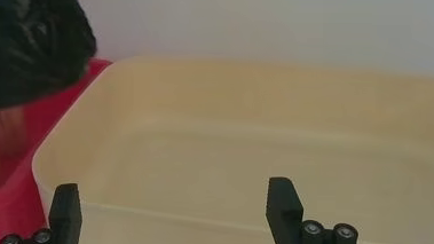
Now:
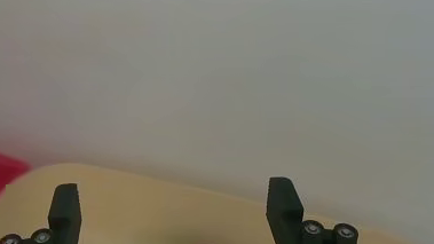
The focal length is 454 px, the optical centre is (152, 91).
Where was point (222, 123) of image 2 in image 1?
[268, 12]
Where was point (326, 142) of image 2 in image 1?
[356, 16]
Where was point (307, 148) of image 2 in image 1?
[340, 23]
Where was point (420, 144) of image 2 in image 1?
[433, 5]
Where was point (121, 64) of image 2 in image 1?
out of view
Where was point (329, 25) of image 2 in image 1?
out of view
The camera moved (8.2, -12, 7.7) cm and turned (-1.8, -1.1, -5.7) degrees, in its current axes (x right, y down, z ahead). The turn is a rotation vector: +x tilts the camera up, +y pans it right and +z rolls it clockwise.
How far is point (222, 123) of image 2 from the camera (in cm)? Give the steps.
Match in image 1: (268, 12)
Lens distortion: small
Without the rotation = (268, 12) rotated by (1.8, 1.1, 5.7) degrees = (286, 9)
Parallax in y = 9 - 123 = -114 px
Pixels from centre = 9 - 91 = -82 px
Depth = (focal length · move down - pixels from centre · move ahead) / parallax = (454 · (-12) - (-82) · 7.7) / (-114) = (-5448 - (-631.4)) / (-114) = -4816.6 / (-114) = 42.3 cm
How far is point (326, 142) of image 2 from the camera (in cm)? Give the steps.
Match in image 1: (356, 16)
Lens distortion: small
Without the rotation = (356, 16) rotated by (1.8, 1.1, 5.7) degrees = (375, 22)
Parallax in y = 22 - 142 = -120 px
Pixels from centre = 22 - 91 = -69 px
Depth = (focal length · move down - pixels from centre · move ahead) / parallax = (454 · (-12) - (-69) · 7.7) / (-120) = (-5448 - (-531.3)) / (-120) = -4916.7 / (-120) = 41.0 cm
